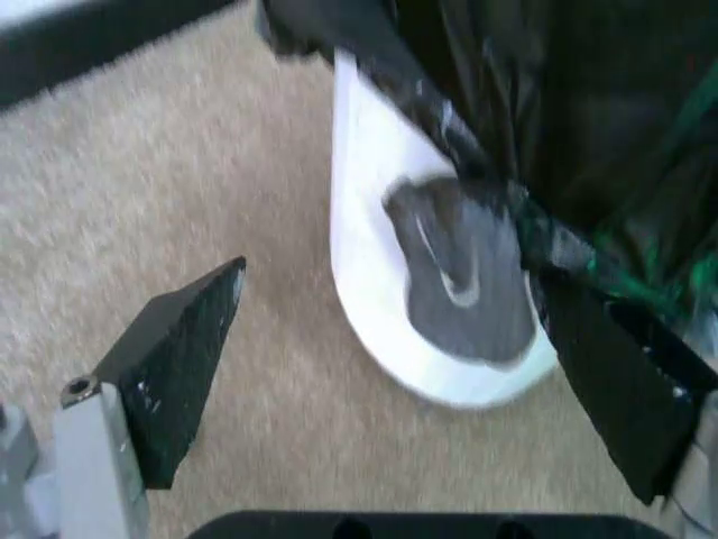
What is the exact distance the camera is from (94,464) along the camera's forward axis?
6.2cm

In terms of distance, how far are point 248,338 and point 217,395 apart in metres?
0.039

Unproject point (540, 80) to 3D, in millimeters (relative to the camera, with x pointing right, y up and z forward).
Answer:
(48, 38, 95)

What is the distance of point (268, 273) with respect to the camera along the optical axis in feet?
1.010

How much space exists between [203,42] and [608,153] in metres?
0.464

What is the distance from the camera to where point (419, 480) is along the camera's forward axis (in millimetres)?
250

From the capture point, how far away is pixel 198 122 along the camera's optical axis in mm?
374

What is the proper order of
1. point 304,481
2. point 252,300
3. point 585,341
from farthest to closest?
1. point 252,300
2. point 304,481
3. point 585,341

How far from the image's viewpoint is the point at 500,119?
4.04 inches

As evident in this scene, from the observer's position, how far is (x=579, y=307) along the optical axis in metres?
0.095

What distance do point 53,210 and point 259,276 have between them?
0.175 metres

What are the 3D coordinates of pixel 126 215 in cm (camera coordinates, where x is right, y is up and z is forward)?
(-19.8, 3.8, 31.0)

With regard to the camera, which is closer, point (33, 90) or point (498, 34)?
point (498, 34)

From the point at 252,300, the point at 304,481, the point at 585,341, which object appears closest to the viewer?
the point at 585,341

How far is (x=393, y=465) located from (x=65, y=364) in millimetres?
231

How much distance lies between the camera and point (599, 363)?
0.290ft

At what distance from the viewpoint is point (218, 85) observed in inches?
15.92

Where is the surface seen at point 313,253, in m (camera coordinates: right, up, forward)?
(-0.038, 0.014, 0.324)

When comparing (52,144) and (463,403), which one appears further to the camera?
(52,144)

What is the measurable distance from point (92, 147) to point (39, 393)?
18.0 centimetres

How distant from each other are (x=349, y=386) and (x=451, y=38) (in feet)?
0.682

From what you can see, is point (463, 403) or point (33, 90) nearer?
point (463, 403)

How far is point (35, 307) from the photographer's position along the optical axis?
0.857 ft
